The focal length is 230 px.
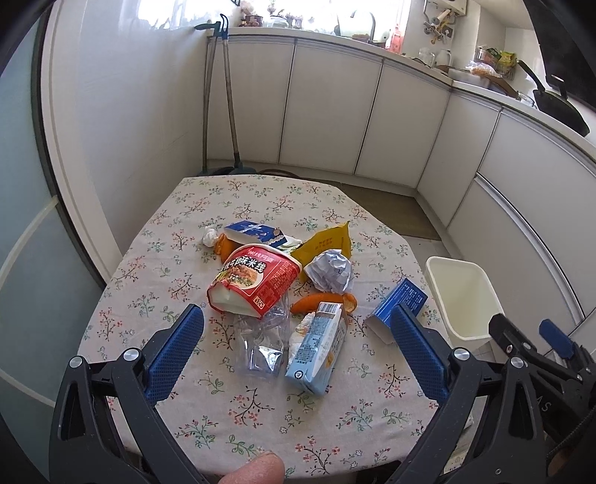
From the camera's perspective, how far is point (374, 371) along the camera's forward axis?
0.284 m

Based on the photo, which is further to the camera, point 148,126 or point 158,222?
point 148,126

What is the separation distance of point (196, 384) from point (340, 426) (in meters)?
0.193

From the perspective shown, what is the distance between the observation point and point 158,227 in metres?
0.434

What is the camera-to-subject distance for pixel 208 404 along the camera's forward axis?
8.69 inches

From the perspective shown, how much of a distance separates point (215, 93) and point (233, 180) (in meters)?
0.653

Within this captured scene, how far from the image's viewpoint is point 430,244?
3.251 ft

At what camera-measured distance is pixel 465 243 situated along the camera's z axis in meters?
0.800

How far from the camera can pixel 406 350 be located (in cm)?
8.8

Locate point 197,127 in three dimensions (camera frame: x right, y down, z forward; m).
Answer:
(-0.467, -0.536, 0.897)

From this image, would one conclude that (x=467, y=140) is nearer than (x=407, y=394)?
No

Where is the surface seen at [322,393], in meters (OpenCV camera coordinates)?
(0.030, 0.185, 0.239)

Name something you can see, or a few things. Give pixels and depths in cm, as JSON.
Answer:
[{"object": "tabletop", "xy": [260, 427], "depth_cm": 21.0}]

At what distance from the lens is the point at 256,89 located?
87.7cm

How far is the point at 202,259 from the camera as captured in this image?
39.5 cm

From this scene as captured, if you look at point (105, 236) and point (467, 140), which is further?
point (467, 140)

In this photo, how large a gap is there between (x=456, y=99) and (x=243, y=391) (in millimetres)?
1372

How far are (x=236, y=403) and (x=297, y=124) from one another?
1100mm
